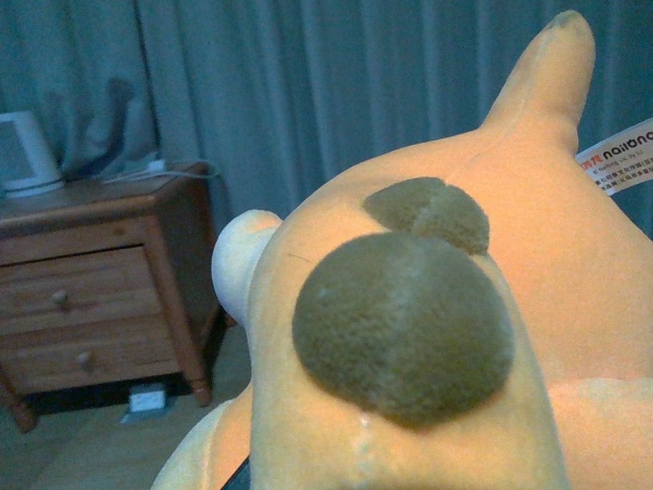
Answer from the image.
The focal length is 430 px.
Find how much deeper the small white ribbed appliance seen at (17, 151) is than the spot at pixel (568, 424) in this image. roughly 95.6cm
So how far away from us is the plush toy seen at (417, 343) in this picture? roughly 6.3cm
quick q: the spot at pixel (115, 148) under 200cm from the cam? yes
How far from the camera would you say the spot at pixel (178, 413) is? roughly 95.5cm
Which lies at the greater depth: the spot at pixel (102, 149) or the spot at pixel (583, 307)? the spot at pixel (102, 149)
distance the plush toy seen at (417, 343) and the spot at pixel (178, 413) roughly 102.2cm
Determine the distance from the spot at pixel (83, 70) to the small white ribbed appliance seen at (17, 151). roughly 25.8cm
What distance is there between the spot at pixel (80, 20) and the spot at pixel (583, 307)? roughly 127.8cm
